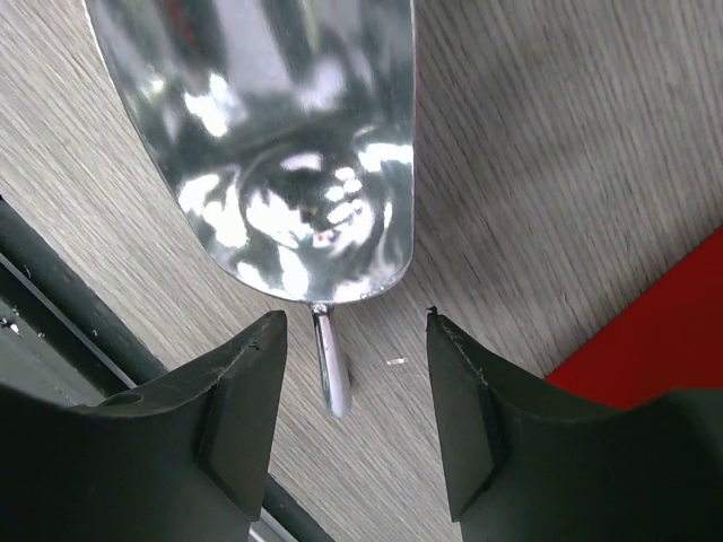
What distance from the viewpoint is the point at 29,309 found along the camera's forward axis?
0.648 ft

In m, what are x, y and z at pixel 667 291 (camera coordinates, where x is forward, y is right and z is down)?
(0.141, 0.098, 0.007)

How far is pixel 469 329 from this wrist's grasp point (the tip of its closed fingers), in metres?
0.046

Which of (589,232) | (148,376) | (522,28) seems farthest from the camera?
(148,376)

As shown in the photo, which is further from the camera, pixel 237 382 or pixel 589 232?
pixel 589 232

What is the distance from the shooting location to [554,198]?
0.138 metres

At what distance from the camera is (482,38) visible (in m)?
0.120

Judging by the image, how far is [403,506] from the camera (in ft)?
0.740

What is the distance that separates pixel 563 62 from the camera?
0.120m

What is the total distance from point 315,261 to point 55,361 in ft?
0.536

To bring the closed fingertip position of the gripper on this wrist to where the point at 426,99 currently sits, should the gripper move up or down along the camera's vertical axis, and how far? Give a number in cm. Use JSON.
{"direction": "up", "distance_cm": 6.8}

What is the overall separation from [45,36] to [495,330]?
0.177 meters

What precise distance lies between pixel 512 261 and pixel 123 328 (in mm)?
182

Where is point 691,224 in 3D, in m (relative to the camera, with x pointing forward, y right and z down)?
(0.137, 0.103, -0.015)

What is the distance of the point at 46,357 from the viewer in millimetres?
204

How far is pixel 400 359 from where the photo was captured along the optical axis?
0.178 metres

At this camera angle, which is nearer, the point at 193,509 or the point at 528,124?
the point at 193,509

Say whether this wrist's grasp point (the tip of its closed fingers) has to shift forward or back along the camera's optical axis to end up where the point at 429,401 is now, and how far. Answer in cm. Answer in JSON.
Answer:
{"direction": "forward", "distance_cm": 3.8}

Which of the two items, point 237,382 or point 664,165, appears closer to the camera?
point 237,382

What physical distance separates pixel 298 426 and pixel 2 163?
0.157 meters

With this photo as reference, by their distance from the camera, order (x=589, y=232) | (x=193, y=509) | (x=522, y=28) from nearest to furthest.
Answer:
(x=193, y=509), (x=522, y=28), (x=589, y=232)

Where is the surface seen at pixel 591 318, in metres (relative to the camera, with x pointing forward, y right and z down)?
(0.158, 0.082, 0.017)

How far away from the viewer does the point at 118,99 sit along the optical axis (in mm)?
141

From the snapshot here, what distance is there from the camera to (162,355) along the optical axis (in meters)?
0.193

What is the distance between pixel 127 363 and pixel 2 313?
0.186 ft

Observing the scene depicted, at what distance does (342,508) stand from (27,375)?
0.171 m

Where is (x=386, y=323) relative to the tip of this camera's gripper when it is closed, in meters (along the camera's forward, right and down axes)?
(0.021, 0.012, 0.002)
